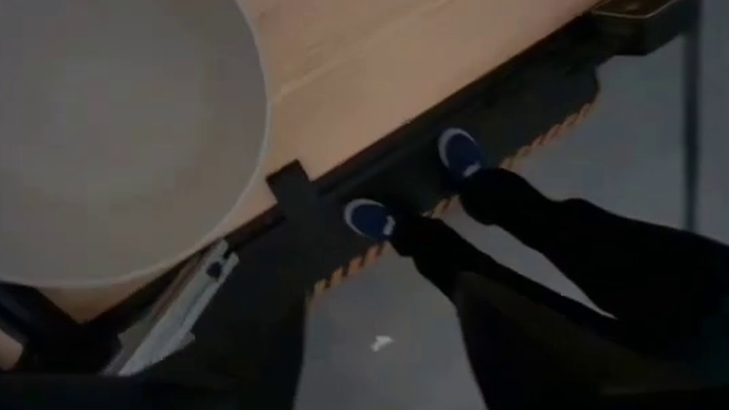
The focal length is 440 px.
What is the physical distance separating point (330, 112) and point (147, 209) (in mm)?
124

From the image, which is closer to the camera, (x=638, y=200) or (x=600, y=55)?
(x=600, y=55)

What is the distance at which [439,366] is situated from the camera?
167.9 centimetres

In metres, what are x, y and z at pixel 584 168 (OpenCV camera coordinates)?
(0.791, -0.130, 1.598)

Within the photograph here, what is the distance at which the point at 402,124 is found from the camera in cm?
29.3

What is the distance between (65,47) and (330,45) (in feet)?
0.445

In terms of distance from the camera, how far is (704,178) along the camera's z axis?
73.70 inches

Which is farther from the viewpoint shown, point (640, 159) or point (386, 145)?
point (640, 159)

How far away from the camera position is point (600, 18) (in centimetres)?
30.0

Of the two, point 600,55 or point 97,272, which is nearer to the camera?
point 97,272

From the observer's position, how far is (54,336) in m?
0.250

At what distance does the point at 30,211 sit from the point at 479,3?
0.955 feet

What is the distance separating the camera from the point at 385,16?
261 millimetres

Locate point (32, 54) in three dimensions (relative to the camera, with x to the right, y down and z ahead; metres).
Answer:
(-0.160, -0.072, 0.204)

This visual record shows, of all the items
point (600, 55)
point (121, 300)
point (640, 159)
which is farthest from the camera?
point (640, 159)

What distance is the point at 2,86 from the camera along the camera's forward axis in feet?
0.669

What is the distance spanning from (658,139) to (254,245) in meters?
1.840

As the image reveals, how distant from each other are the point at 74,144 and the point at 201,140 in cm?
6.5

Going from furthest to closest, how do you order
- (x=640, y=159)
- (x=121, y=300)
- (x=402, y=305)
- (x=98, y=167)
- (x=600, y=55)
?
1. (x=640, y=159)
2. (x=402, y=305)
3. (x=600, y=55)
4. (x=121, y=300)
5. (x=98, y=167)

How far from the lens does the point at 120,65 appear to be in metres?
0.219

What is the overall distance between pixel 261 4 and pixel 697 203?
2268 mm

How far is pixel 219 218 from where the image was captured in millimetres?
262

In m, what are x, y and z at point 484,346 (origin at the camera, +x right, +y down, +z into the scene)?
(0.025, 0.029, 0.090)
